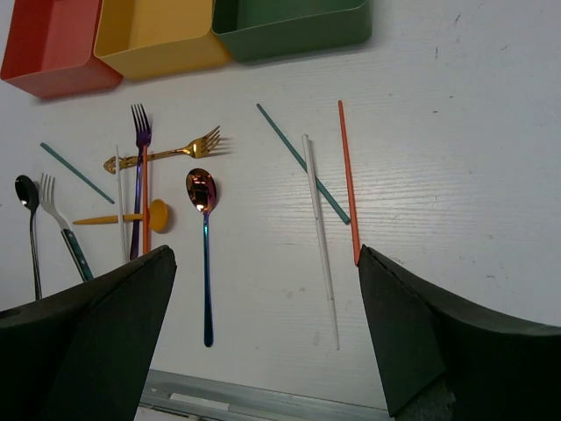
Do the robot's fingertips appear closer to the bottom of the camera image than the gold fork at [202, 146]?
yes
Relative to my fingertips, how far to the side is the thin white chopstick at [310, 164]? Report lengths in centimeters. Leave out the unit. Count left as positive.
-3.9
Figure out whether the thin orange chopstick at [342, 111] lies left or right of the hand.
right
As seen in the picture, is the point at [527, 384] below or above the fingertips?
below
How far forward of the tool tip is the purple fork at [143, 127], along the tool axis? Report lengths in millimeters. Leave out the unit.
315
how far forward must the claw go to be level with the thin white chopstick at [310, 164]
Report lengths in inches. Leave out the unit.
8.2
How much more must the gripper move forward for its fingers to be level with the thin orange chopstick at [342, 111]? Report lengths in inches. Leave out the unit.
10.1
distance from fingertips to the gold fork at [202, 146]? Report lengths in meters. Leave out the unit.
0.323
